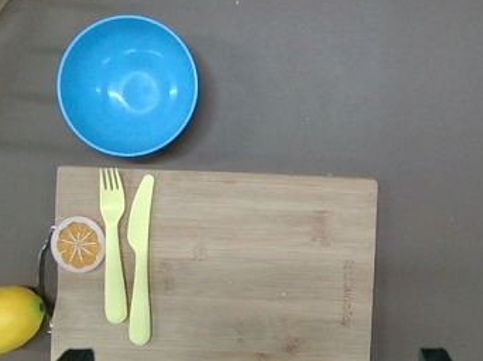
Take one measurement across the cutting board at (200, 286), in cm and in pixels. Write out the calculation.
Real span ≈ 32.3 cm
Endpoints: (58, 280), (371, 294)
Span in the image = √((371 − 58)² + (294 − 280)²) = 313 px
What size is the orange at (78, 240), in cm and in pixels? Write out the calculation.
Real span ≈ 5.6 cm
Endpoints: (78, 216), (78, 271)
Span in the image = 271 − 216 = 55 px
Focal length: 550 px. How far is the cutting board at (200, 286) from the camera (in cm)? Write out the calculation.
Distance = focal length × real span / span in the image = 550 × 32.3 / 313 = 56.8 cm
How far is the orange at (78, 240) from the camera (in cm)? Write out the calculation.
Distance = focal length × real span / span in the image = 550 × 5.6 / 55 = 56.0 cm
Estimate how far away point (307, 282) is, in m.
0.562
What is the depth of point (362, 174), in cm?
57.3
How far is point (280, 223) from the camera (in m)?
0.562
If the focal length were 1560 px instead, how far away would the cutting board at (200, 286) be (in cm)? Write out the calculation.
Distance = focal length × real span / span in the image = 1560 × 32.3 / 313 = 161.0 cm
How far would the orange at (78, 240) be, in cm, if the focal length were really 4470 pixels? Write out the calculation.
Distance = focal length × real span / span in the image = 4470 × 5.6 / 55 = 455.1 cm
